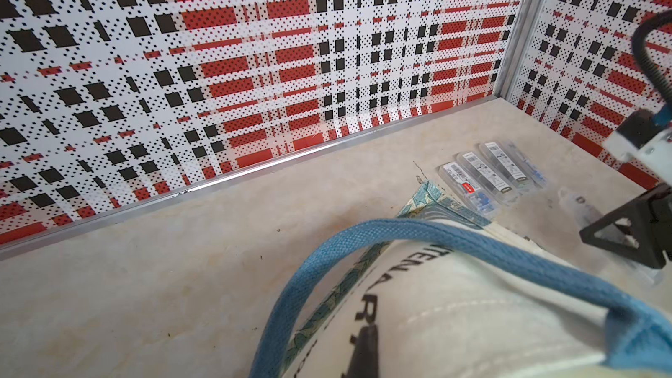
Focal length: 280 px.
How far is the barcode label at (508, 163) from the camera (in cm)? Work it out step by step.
Real size: about 10.6 cm
Endpoints: (488, 142), (523, 180)
Size in the image = sqrt((523 - 488)^2 + (180 - 142)^2) = 52 px
Depth = focal length * real size / size in the image = 280 * 10.6 / 52 = 57.1 cm
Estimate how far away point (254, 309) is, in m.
0.369
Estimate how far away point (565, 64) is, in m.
0.670
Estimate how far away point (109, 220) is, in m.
0.468
